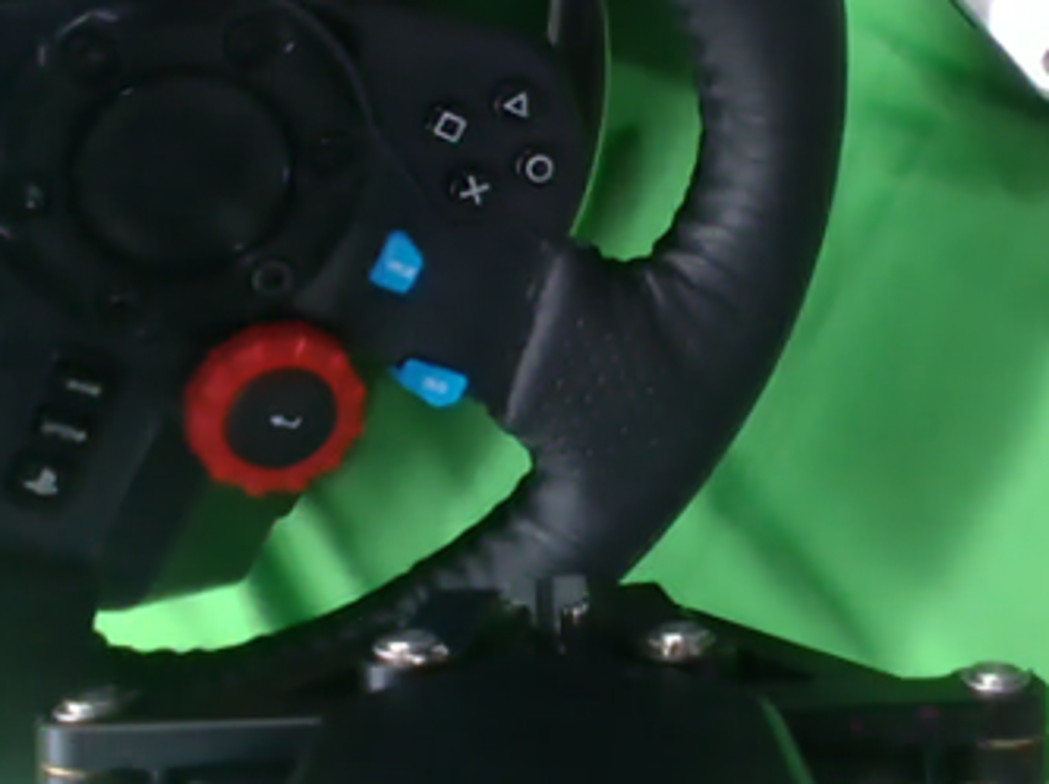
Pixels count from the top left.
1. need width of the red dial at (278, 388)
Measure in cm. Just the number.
3.4
